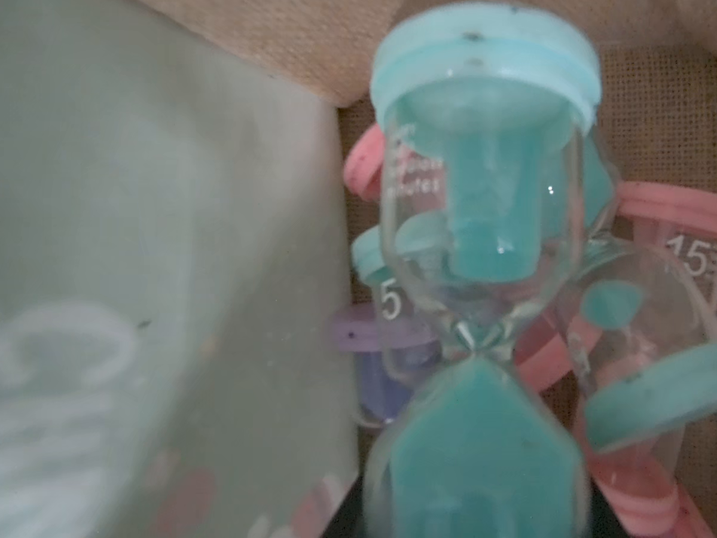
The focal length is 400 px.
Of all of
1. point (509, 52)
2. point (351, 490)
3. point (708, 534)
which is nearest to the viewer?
point (509, 52)

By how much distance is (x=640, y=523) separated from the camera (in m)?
0.107

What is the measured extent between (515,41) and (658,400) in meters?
0.072

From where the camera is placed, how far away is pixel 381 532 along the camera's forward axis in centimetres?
6.8

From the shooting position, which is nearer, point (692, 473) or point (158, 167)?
point (158, 167)

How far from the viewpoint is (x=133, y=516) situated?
105 mm

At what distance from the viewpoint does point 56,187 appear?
8.5 centimetres

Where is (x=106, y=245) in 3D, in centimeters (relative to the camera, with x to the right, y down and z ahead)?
(-4.8, -0.5, 9.4)

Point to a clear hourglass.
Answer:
[468,327]

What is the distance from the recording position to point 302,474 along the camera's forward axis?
6.04 inches

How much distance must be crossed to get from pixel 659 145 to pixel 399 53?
0.392 feet

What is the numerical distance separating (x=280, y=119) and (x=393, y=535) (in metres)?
0.110

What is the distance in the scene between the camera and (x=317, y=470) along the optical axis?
0.526 feet

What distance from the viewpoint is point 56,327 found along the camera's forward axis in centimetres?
8.8

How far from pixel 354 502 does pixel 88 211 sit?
72 millimetres

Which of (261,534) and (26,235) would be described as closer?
(26,235)

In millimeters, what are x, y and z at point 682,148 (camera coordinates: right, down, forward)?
(119, -41, 124)

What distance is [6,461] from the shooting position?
3.39 inches
